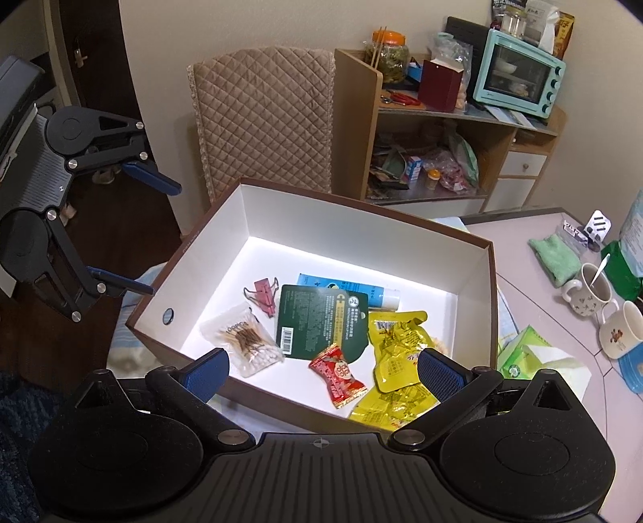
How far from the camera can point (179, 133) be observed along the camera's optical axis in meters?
0.971

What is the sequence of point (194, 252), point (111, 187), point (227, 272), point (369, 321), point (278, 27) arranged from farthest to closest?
point (111, 187)
point (278, 27)
point (227, 272)
point (369, 321)
point (194, 252)

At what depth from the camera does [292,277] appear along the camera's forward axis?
42.3cm

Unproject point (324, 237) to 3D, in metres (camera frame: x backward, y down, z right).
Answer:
(-0.414, -0.056, 0.005)

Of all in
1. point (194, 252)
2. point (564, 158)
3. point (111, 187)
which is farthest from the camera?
point (111, 187)

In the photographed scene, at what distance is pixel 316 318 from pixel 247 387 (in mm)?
151

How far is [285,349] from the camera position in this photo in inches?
13.89

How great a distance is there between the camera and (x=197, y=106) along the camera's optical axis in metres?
0.693

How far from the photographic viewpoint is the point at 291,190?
369 mm

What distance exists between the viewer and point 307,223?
0.404 m

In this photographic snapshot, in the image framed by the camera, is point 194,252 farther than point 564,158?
No

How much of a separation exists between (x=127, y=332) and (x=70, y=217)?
2.042 meters

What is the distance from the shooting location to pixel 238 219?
41.4 cm

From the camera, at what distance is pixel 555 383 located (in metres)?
0.069

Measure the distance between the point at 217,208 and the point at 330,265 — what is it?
18.1cm

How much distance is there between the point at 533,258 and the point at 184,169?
1239 millimetres

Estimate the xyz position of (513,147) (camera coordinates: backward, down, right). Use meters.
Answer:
(-0.916, -0.513, 0.755)

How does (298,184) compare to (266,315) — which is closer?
(266,315)

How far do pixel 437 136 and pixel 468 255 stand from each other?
40.55 inches

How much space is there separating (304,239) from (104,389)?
37.7 cm

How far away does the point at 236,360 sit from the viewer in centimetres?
33.5

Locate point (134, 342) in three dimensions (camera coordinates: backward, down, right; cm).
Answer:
(-34.7, 8.8, -25.6)

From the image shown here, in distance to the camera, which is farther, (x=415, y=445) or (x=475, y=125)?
(x=475, y=125)
